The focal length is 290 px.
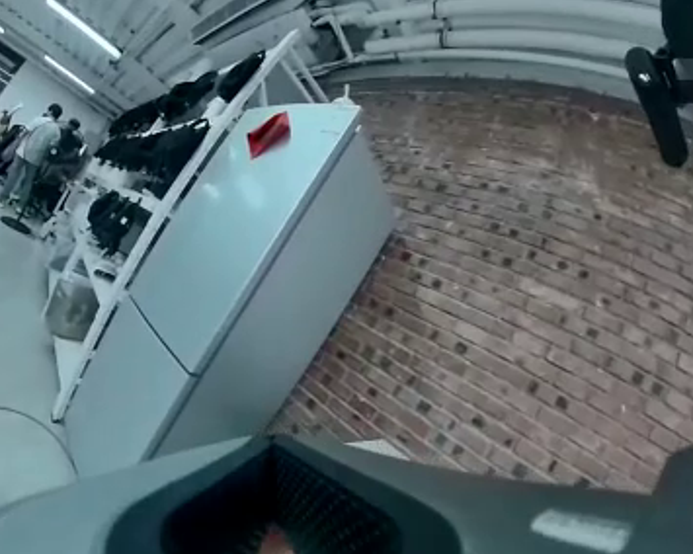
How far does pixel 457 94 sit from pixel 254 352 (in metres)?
1.643

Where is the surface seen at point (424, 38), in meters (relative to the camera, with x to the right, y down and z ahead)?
(0.479, -1.249, 1.362)

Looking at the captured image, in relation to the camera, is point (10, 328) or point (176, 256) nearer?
point (176, 256)

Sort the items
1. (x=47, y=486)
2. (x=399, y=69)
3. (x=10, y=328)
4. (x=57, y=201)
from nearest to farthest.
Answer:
(x=47, y=486) < (x=10, y=328) < (x=399, y=69) < (x=57, y=201)

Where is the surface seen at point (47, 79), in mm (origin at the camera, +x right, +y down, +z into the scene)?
(-4795, -3640, 2819)

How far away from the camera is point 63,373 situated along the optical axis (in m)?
0.843

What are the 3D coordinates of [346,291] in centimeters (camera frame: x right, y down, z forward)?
(0.1, 5.5, 112.0)

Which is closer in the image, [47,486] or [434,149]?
[47,486]

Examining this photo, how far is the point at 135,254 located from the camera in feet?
2.918

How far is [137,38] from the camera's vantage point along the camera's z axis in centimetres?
249.7

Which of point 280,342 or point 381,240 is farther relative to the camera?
point 381,240

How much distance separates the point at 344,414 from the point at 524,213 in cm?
101.6

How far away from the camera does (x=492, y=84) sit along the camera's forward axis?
1.423 metres

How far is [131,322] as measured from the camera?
2.585 feet

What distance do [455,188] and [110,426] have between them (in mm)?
1588

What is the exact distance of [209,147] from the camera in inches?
38.93

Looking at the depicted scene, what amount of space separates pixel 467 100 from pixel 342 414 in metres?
1.624

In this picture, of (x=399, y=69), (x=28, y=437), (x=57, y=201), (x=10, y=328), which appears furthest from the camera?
(x=57, y=201)

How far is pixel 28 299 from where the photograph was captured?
48.65 inches

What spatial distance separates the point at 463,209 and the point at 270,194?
820 mm

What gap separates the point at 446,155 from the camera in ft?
4.455

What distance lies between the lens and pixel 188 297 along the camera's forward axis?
0.730 m

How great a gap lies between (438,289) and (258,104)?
3.430 ft
